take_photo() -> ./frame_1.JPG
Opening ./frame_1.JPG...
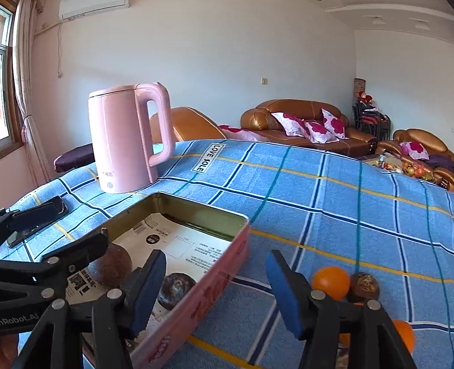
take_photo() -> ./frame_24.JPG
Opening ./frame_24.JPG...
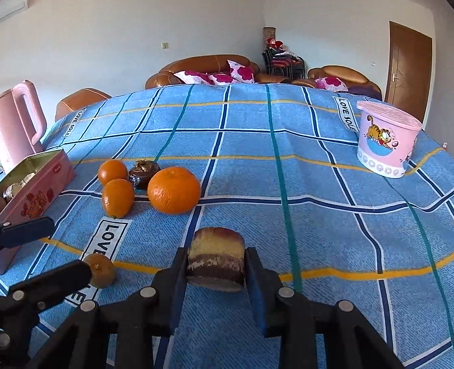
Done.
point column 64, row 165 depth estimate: 0.225 m
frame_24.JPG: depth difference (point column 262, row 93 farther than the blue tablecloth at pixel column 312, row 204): 0.179 m
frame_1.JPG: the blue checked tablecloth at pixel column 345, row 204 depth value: 0.288 m
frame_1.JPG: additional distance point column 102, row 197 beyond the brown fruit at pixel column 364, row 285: 0.214 m
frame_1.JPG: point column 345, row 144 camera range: 2.333 m
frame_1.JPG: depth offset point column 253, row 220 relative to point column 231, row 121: -2.250 m
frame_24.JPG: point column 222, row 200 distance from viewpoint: 0.188 m
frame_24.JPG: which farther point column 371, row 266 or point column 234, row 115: Point column 234, row 115
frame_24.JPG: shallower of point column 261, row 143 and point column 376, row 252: Point column 376, row 252
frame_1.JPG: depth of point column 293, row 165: 0.375 m
